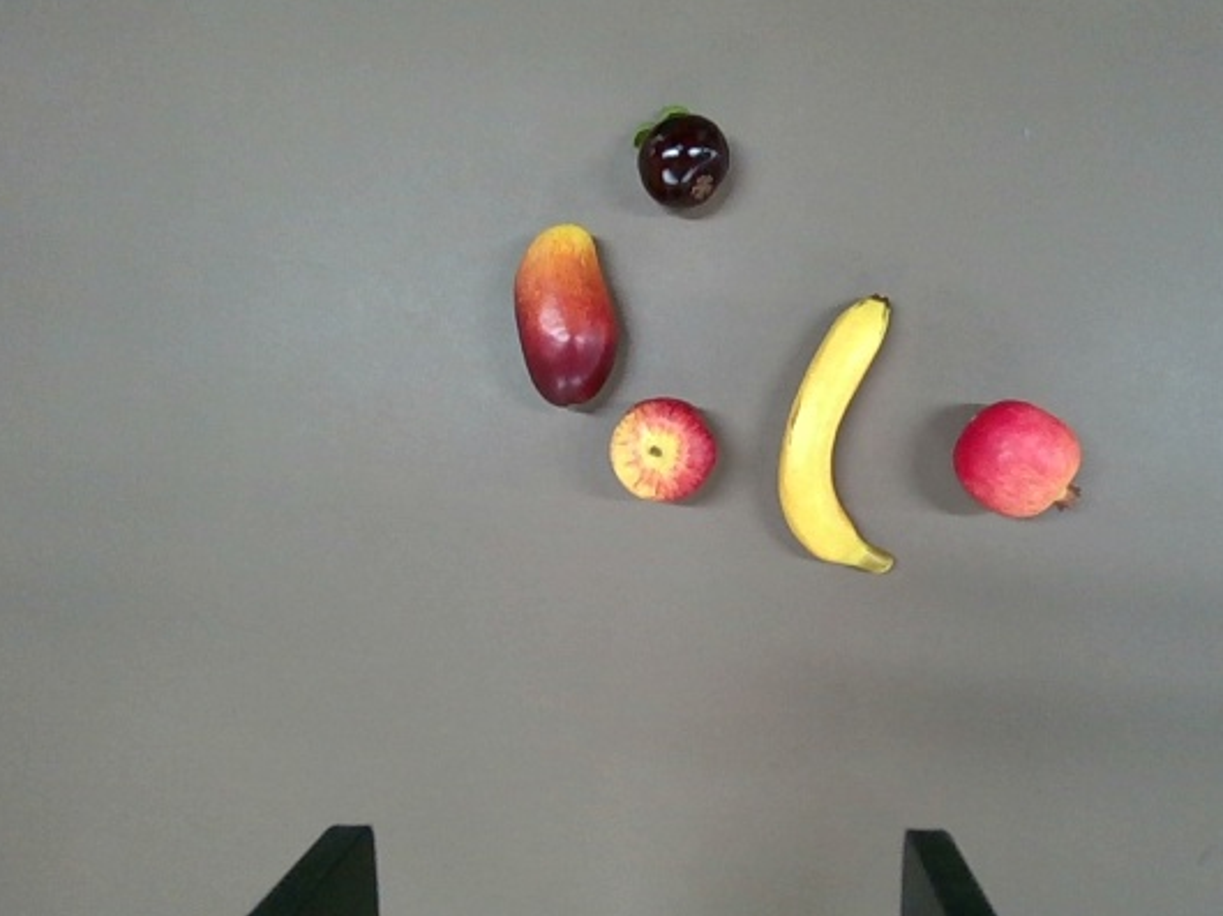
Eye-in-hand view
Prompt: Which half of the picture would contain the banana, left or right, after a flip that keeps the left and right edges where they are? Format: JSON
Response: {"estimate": "right"}

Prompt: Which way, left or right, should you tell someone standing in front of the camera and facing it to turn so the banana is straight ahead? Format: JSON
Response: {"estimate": "left"}

